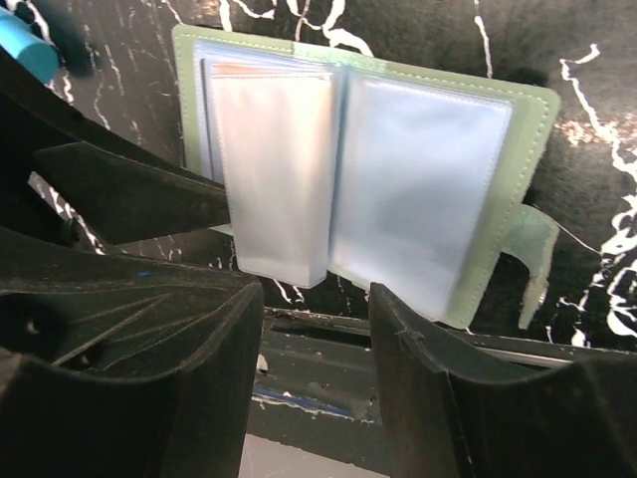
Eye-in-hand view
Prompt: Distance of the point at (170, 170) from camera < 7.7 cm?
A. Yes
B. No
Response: B

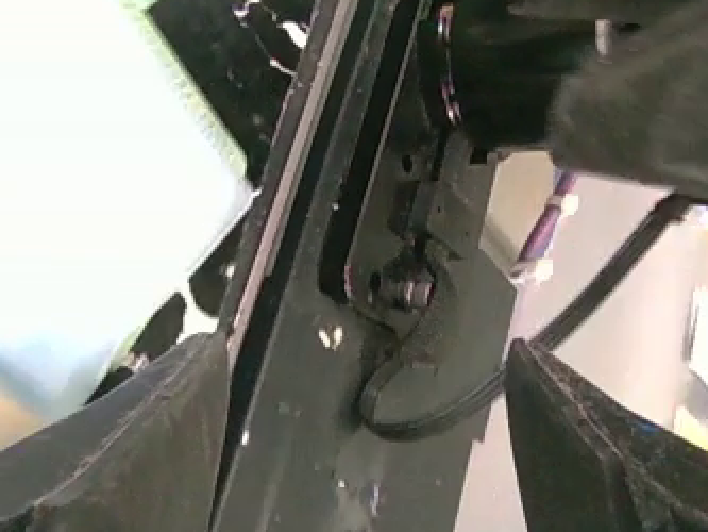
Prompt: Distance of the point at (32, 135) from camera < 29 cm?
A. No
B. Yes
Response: B

